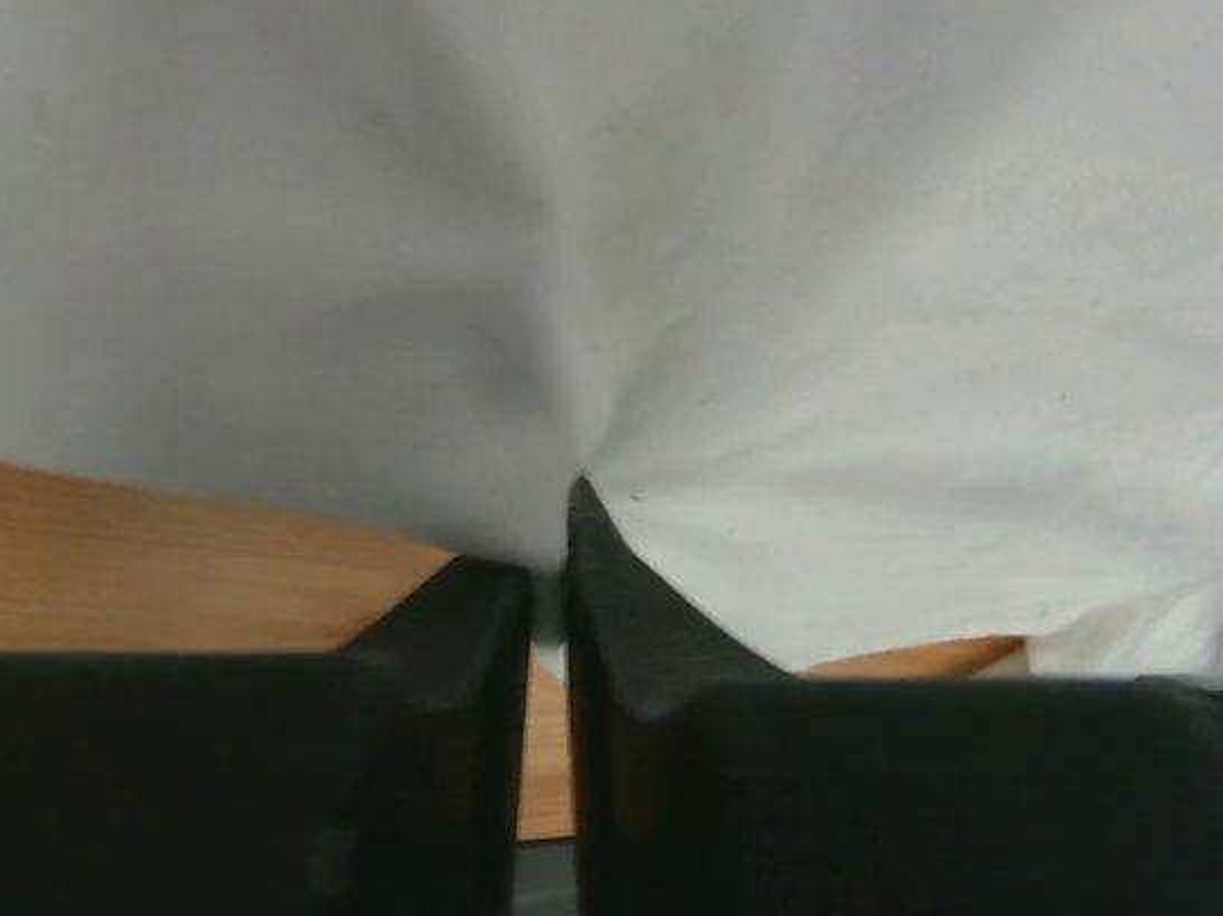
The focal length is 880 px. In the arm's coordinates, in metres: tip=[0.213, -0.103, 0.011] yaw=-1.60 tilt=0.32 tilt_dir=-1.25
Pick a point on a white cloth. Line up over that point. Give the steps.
White cloth: pixel (788, 183)
Going straight down, the gripper lands at: (540, 481)
Error right in the picture ≈ 0.039 m
Error up in the picture ≈ 0.051 m
Picture right, in the arm's axes = (cos(yaw), sin(yaw)) = (cos(-1.60), sin(-1.60)) = (-0.029, -1.000)
Picture up, in the arm's axes = (-sin(yaw), cos(yaw)) = (1.000, -0.029)
Move = error right × picture right + error up × picture up = 0.039 × (-0.029, -1.000) + 0.051 × (1.000, -0.029) = (0.050, -0.040) m
Target = tip + move = (0.213, -0.103) + (0.050, -0.040) = (0.263, -0.143) m
Length of the move = √(0.050² + (-0.040)²) = 0.064 m
Lined up before the move (within 0.02 m)? 0.064 ≥ 0.02, so no
